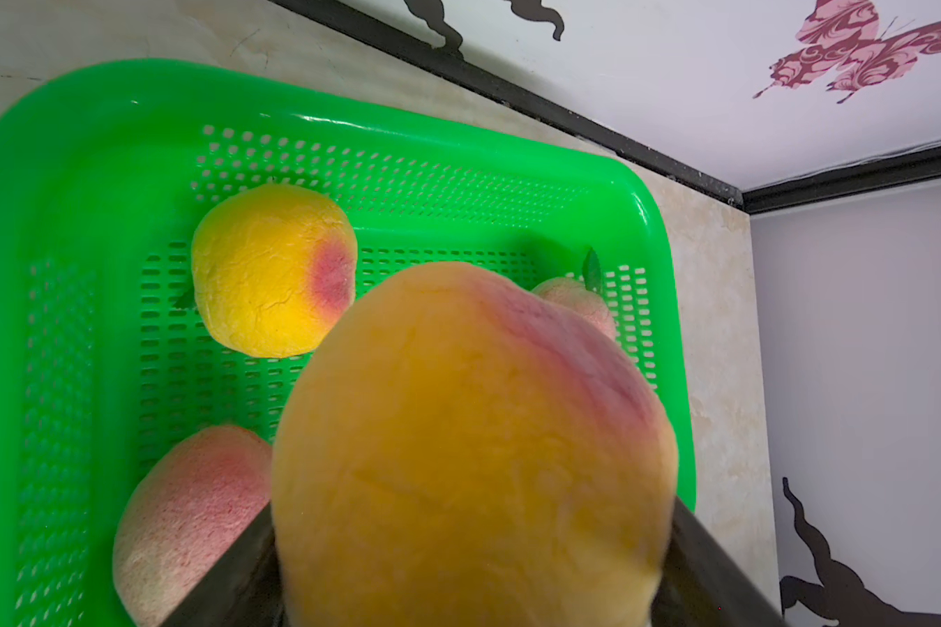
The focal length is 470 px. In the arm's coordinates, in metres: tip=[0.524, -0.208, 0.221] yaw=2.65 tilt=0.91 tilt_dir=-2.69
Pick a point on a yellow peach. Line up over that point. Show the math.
Yellow peach: at (472, 480)
Spot straight below the gripper: (465, 524)
Offset right in the image: about -0.019 m
Offset up in the image: about 0.014 m
Image right, in the arm's axes = (cos(yaw), sin(yaw)) = (cos(2.65), sin(2.65)) = (-0.882, 0.472)
Image up, in the arm's axes = (-sin(yaw), cos(yaw)) = (-0.472, -0.882)
Move = offset right * image right + offset up * image up = -0.019 * (-0.882, 0.472) + 0.014 * (-0.472, -0.882) = (0.010, -0.021) m
New position = tip + move = (0.524, -0.208) + (0.010, -0.021) = (0.534, -0.229) m
Length of the move = sqrt(0.010^2 + (-0.021)^2) = 0.023 m
Lined up already (within 0.02 m)? 0.023 >= 0.02, so no
